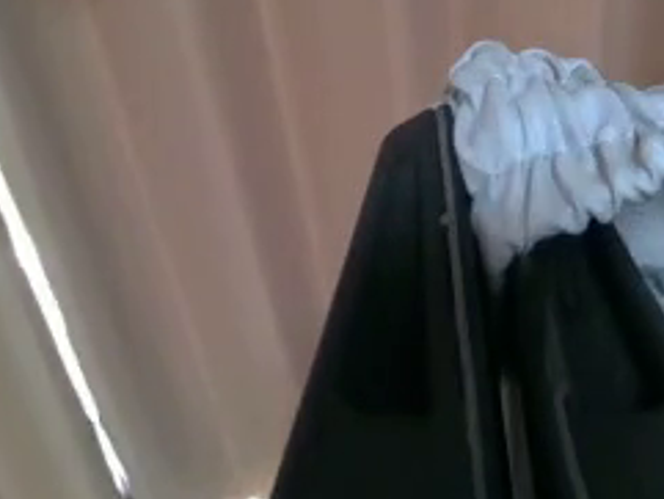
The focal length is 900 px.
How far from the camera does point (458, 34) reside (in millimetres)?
919

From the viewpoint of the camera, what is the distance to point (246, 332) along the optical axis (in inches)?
42.20

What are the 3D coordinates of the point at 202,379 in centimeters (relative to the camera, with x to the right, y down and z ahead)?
(-15.4, 15.4, 109.4)

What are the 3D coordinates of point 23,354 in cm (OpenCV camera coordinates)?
(-33.1, 11.1, 99.1)

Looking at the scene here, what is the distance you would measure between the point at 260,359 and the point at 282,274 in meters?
0.128

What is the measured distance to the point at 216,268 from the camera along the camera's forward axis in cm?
100.3

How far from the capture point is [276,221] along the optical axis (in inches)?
39.03

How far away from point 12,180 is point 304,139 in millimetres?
289

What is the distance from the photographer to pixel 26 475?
1.095m

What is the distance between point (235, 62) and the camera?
86.3 centimetres

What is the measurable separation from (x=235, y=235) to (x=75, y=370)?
9.34 inches

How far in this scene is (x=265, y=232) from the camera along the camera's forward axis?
0.995 meters

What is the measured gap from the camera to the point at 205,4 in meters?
0.821

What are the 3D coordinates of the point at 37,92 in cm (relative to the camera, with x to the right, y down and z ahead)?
(-26.9, -14.5, 82.5)

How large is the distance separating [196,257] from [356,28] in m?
0.306

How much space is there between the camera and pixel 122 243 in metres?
0.952

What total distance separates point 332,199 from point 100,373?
328 millimetres
